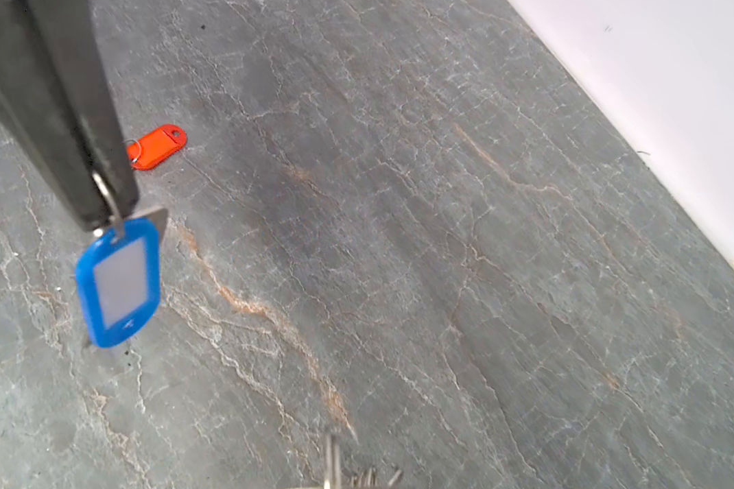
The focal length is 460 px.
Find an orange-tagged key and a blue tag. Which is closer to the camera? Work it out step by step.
Orange-tagged key: at (160, 145), depth ≈ 33.5 cm
Blue tag: at (119, 270), depth ≈ 11.2 cm
Compare the depths: 11.2 < 33.5
Closer to the camera: blue tag
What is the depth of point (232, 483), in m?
0.245
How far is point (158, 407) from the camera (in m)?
0.255
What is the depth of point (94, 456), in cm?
23.6
